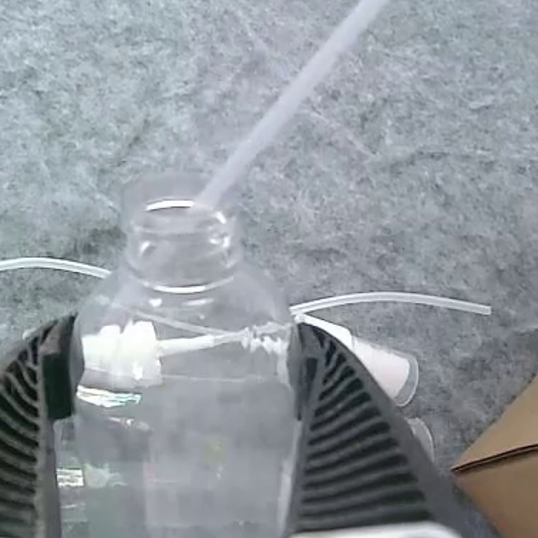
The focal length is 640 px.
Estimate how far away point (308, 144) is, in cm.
26.8
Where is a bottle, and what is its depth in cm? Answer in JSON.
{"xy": [185, 423], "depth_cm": 12.6}
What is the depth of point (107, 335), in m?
0.126
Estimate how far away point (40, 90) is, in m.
0.252
